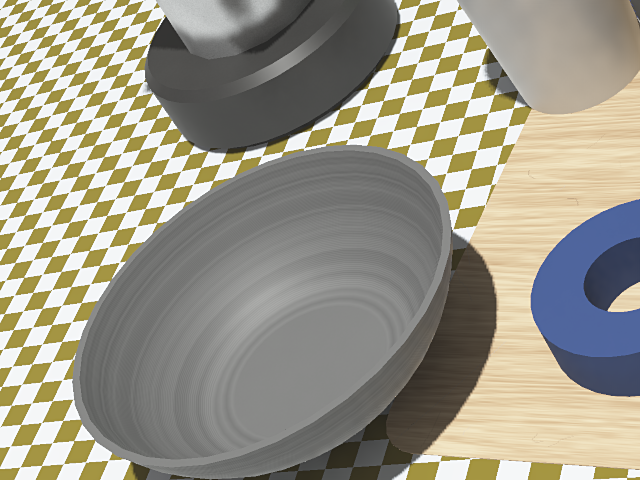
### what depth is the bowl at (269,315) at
592 mm.

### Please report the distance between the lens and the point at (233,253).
598 mm.

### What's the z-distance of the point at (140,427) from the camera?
549 mm.

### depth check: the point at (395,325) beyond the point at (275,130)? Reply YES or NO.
NO.

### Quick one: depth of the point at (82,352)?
561 mm.

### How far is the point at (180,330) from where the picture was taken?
589 mm.

